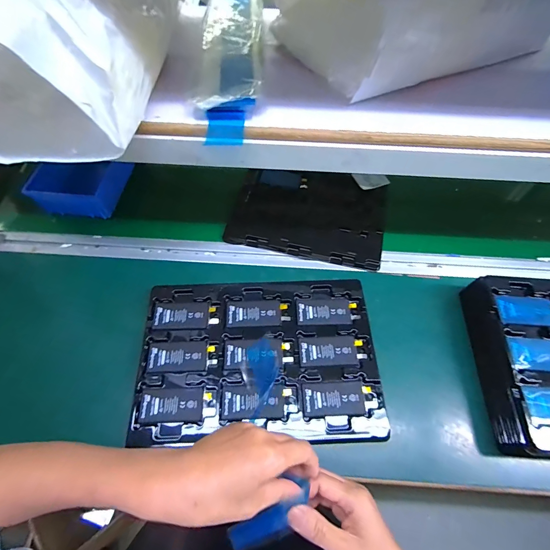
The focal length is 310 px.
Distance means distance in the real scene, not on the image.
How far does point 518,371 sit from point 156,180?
73.4 centimetres

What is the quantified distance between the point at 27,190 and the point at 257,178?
39.7 cm

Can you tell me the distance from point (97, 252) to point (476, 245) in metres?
0.698

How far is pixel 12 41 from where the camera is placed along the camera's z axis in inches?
8.82

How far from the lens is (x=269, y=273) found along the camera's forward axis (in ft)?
1.728

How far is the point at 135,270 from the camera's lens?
0.871 m

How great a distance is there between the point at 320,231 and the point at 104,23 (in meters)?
0.399

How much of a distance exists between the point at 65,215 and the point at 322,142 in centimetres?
49.5

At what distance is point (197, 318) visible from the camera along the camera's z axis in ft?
1.548

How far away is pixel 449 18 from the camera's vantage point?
332 mm

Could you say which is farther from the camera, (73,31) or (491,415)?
(491,415)

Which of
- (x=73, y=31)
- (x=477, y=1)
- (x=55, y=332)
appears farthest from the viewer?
(x=55, y=332)

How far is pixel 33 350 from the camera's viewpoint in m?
0.754

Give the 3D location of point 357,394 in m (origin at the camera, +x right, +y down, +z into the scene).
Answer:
(0.112, 0.162, 0.420)

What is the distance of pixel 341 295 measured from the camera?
0.493 meters

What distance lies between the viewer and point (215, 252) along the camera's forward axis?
548mm

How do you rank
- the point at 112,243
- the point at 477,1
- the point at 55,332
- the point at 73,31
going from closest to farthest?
1. the point at 73,31
2. the point at 477,1
3. the point at 112,243
4. the point at 55,332

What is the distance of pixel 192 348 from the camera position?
449mm

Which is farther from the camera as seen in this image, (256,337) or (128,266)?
(128,266)

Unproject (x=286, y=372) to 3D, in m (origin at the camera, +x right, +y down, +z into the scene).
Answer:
(0.016, 0.137, 0.435)

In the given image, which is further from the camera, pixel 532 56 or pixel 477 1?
pixel 532 56

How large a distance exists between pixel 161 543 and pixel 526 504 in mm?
1383

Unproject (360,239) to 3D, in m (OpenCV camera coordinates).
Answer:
(0.152, -0.063, 0.554)
